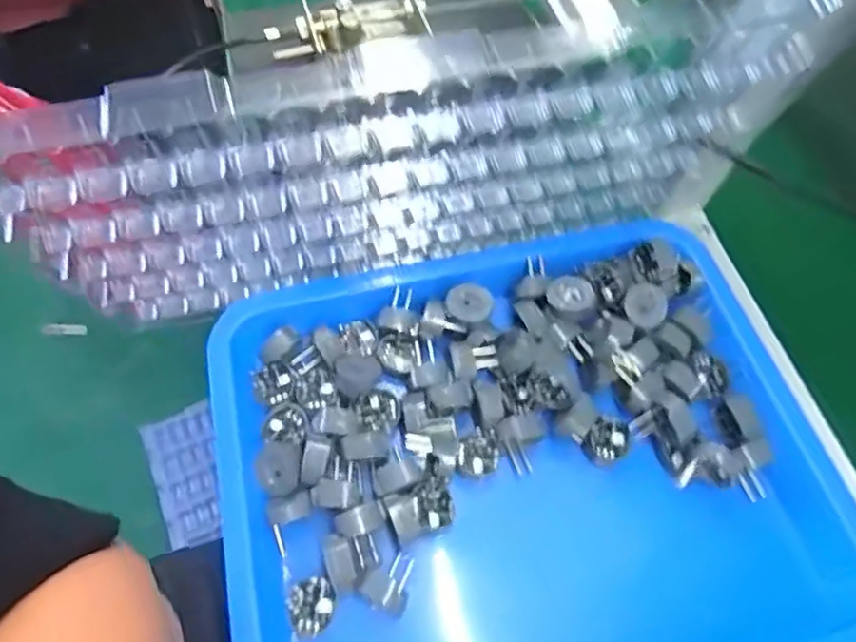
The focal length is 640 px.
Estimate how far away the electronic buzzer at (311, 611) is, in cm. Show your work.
Opposite edges: (312, 576), (312, 638)
Physical size ≈ 3.3 cm
Size in pixels = 638 - 576 = 62 px
Depth = focal length × physical size / size in pixels = 640 × 3.3 / 62 = 34.1 cm
